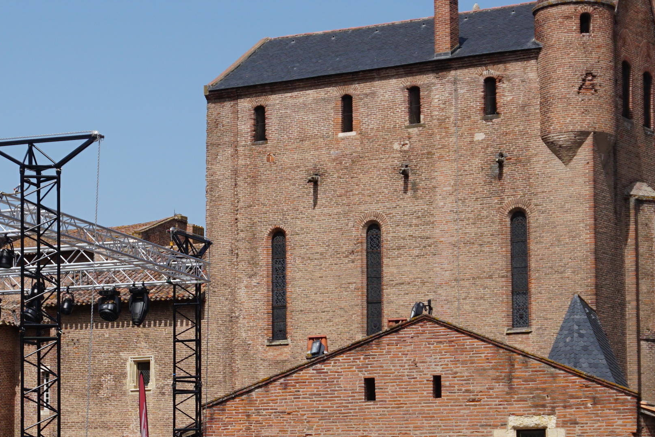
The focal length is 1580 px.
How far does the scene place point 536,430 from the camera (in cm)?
3112

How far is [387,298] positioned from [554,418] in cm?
1207

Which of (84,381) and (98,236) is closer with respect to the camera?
(98,236)

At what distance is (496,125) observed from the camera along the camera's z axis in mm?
41996

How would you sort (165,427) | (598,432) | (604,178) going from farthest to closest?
1. (165,427)
2. (604,178)
3. (598,432)

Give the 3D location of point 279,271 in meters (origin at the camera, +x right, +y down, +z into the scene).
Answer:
(-1.33, 1.47, 44.04)

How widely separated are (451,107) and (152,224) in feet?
59.4

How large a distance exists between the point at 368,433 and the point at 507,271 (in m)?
9.74

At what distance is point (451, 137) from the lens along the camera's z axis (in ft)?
140

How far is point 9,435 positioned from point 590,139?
2350 cm

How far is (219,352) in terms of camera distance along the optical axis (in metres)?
44.0

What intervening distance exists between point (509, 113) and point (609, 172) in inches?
126

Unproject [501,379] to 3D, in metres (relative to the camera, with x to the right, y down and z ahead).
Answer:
(3.46, 3.20, 31.52)

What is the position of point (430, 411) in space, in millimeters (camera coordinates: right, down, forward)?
(2102, 3922, 32197)

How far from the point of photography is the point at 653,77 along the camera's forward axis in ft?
142

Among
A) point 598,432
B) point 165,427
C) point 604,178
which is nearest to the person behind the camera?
point 598,432

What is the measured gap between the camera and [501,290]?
1614 inches

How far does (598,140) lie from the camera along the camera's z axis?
4001 centimetres

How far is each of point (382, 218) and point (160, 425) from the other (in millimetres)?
11291

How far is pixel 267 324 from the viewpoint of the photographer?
4370 cm

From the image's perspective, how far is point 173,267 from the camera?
1531 inches

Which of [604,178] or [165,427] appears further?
[165,427]

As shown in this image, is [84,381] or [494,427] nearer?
[494,427]
